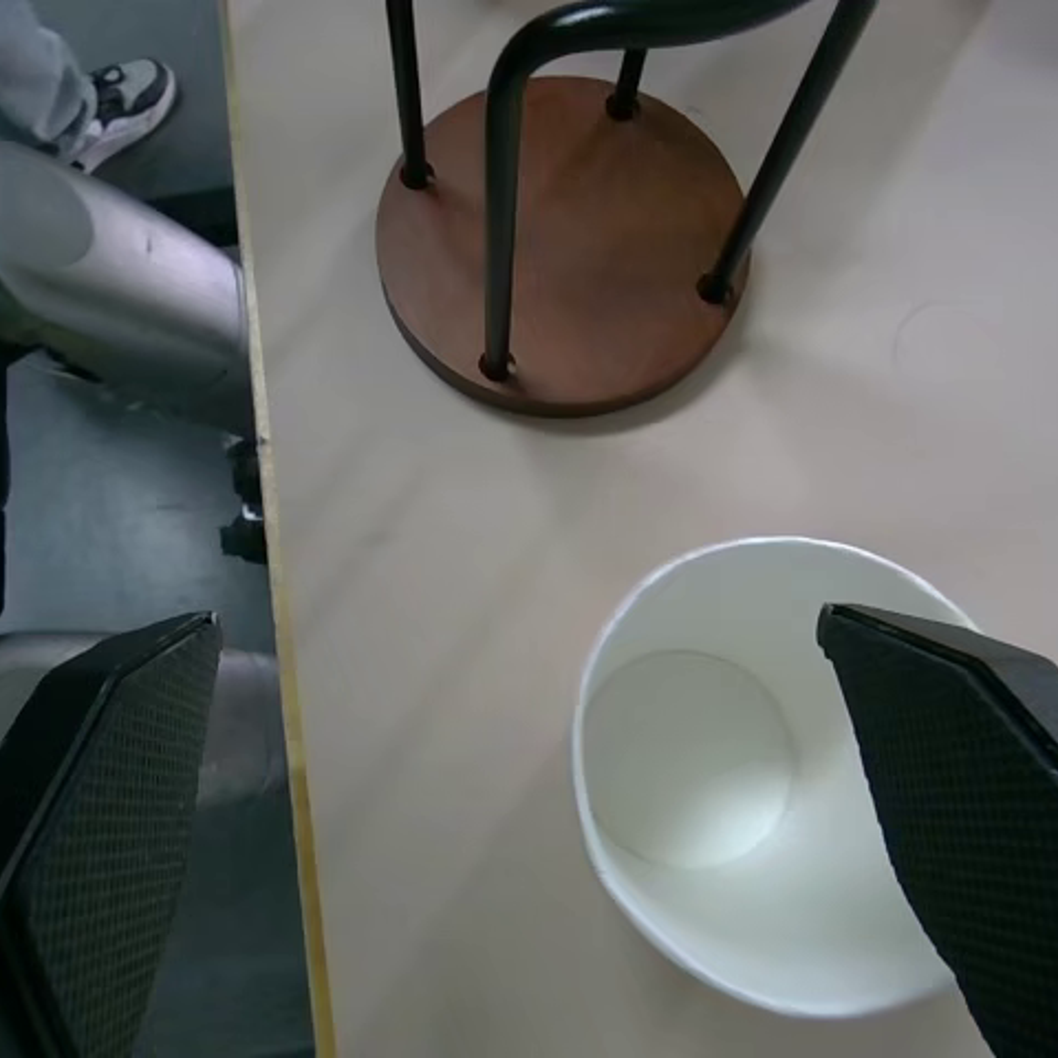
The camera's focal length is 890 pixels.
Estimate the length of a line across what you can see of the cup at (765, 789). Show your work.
Actual span ≈ 7.5 cm
Endpoints: (753, 1005), (780, 538)
Span in pixels = √((780 − 753)² + (1005 − 538)²) = 468 px
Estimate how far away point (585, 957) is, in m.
0.213
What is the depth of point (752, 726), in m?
0.224
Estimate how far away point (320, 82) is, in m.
0.278
